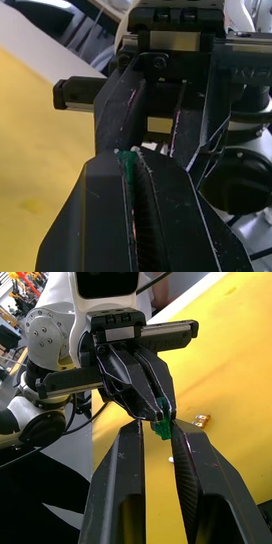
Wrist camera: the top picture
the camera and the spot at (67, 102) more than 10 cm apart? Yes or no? yes
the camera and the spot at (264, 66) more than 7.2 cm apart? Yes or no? yes
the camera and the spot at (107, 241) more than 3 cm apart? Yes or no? yes
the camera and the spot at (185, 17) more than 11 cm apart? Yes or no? yes
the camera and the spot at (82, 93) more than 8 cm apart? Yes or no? yes
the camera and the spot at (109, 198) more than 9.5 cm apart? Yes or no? no
